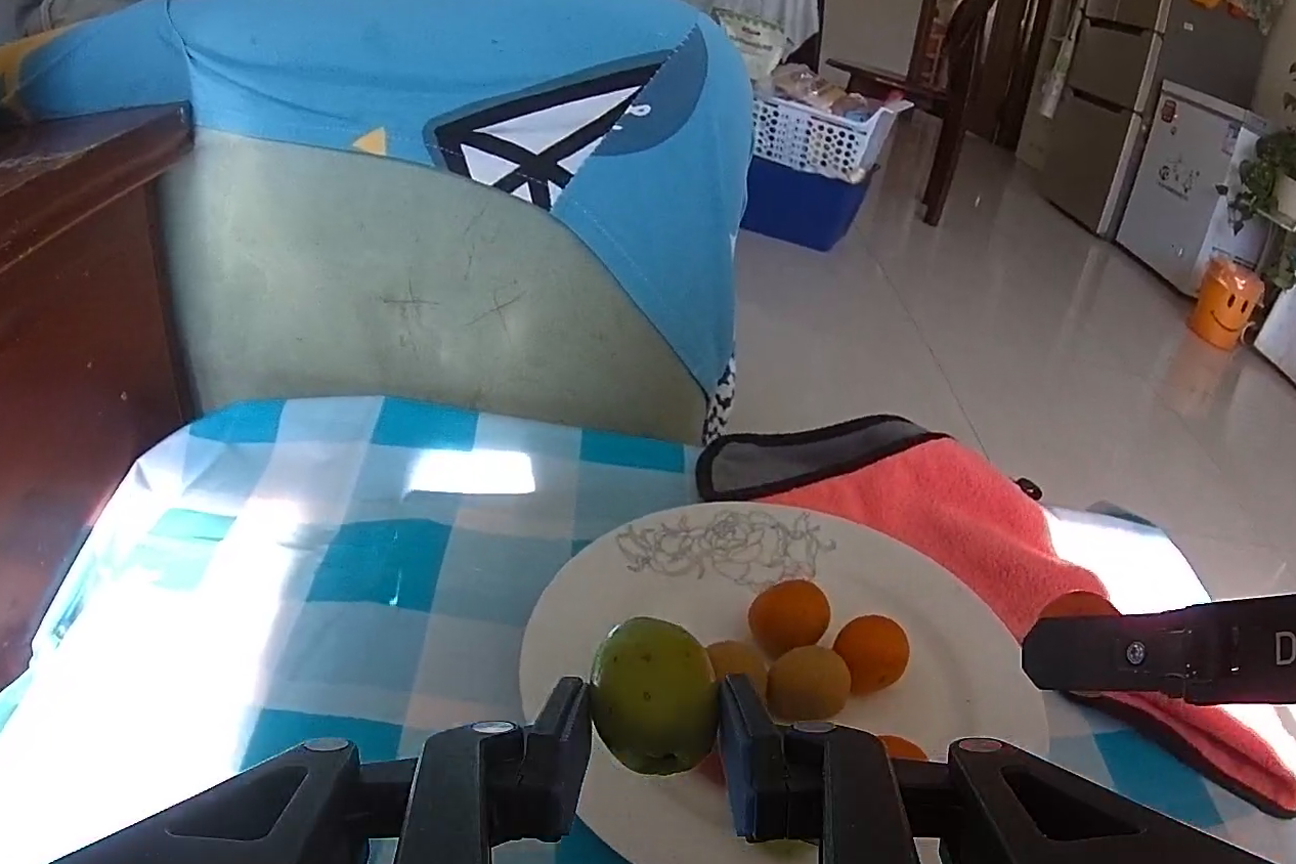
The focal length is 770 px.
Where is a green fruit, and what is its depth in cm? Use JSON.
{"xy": [656, 710], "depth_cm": 14.1}
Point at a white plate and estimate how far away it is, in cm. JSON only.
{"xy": [690, 568], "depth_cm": 32.8}
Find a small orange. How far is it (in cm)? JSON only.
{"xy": [872, 646], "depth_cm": 27.5}
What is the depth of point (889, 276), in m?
1.67
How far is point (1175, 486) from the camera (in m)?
1.17
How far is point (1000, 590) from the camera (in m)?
0.32
